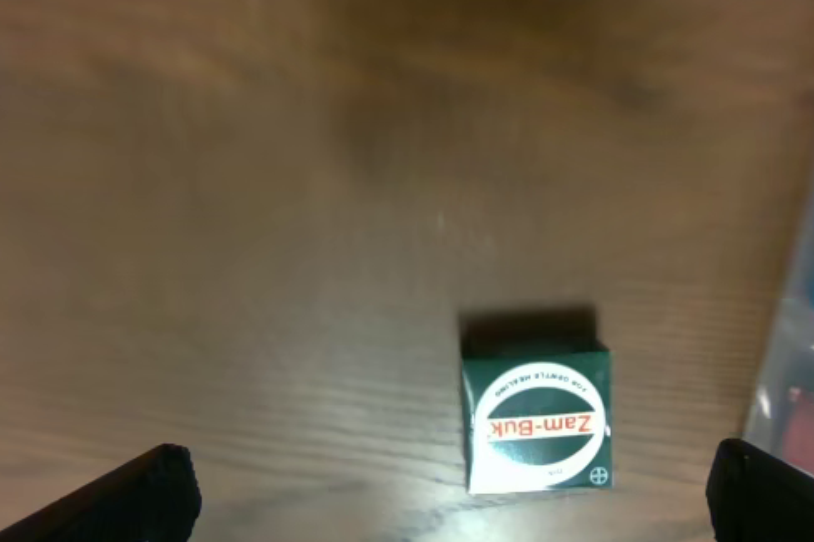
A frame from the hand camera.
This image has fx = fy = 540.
Determine the physical width of the green Zam-Buk box located at (537, 396). Measure in cm. Digits only. Answer: 6.1
From the camera, how far is the green Zam-Buk box located at (537, 396)? Measure in cm. Digits only. Answer: 22.5
